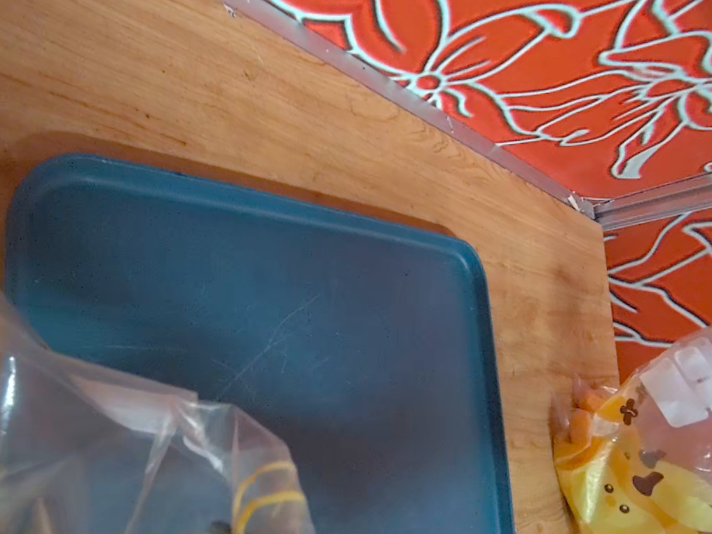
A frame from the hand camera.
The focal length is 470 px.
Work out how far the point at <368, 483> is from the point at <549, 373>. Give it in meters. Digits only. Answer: 0.309
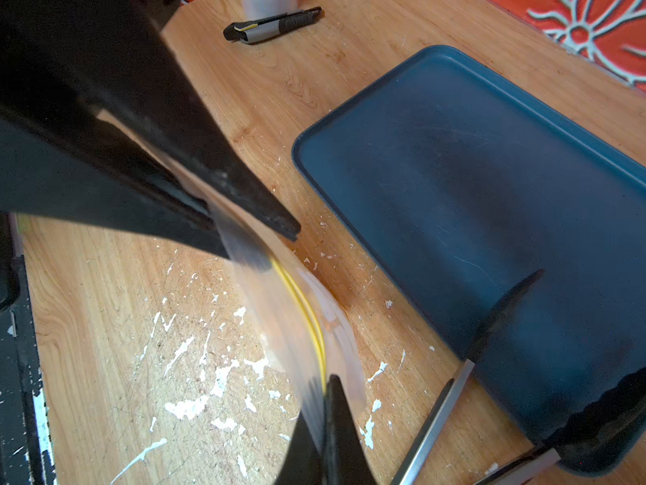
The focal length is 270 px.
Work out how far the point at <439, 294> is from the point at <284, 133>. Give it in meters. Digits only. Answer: 0.254
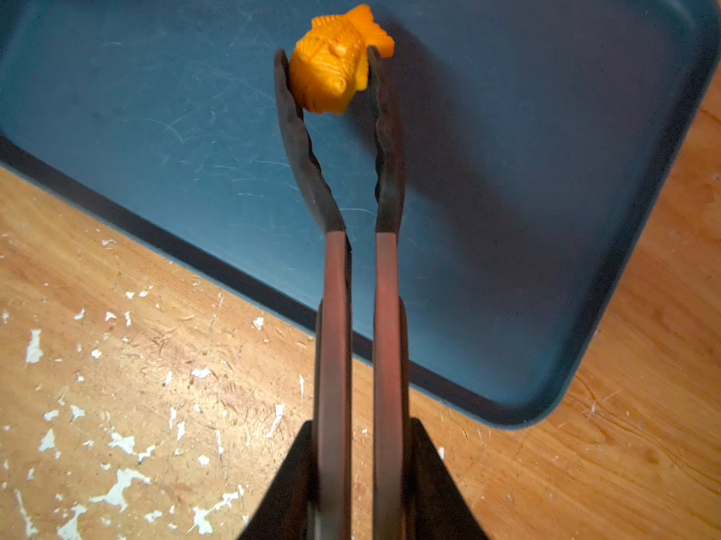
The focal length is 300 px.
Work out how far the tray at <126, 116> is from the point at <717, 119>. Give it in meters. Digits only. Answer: 0.365
